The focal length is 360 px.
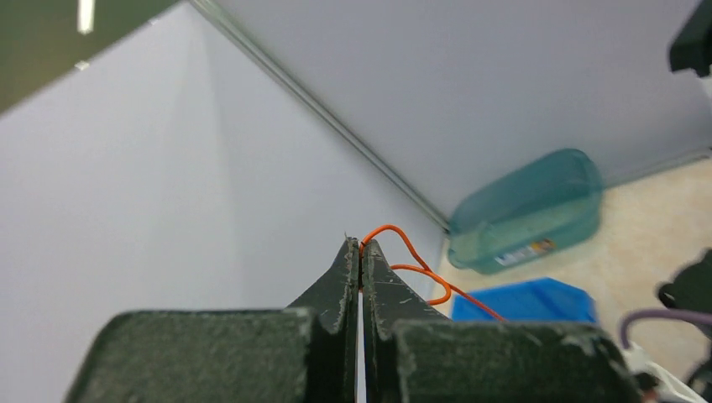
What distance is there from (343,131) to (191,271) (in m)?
0.54

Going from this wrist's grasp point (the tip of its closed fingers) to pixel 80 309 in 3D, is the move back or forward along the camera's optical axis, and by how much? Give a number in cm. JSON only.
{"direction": "forward", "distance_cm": 40.7}

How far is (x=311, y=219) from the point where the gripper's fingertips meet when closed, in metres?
0.73

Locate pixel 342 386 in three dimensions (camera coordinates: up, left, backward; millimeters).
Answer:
(-29, 3, -56)

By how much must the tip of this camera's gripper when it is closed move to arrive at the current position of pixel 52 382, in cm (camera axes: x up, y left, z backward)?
(-23.9, 44.3, -36.4)

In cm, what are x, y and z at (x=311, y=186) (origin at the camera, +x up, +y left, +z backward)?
(3.7, 12.4, -90.3)

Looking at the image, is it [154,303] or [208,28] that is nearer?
[154,303]

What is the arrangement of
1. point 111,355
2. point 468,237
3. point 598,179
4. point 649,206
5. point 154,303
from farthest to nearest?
point 468,237
point 598,179
point 649,206
point 154,303
point 111,355

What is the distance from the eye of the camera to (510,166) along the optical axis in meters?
0.92

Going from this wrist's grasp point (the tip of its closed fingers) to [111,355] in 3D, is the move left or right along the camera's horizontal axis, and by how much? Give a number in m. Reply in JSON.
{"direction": "left", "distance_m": 0.022}

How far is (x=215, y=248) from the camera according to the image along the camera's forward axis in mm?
714

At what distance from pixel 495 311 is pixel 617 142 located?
0.45 meters

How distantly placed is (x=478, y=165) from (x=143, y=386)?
3.242ft

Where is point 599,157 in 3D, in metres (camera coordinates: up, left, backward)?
(0.100, -0.538, -0.816)

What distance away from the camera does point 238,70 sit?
879 mm

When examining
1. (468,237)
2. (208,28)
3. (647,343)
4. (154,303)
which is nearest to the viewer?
(647,343)

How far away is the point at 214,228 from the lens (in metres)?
0.72

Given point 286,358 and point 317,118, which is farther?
point 317,118

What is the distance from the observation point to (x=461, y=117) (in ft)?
2.86

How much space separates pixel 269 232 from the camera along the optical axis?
79.6cm

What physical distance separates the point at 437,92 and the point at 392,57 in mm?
131

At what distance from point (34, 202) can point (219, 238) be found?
289mm

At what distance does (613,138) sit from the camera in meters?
0.78

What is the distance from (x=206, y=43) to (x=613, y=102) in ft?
2.95

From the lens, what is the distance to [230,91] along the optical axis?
84.7 cm

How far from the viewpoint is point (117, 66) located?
0.71 m

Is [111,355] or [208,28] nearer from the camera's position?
[111,355]
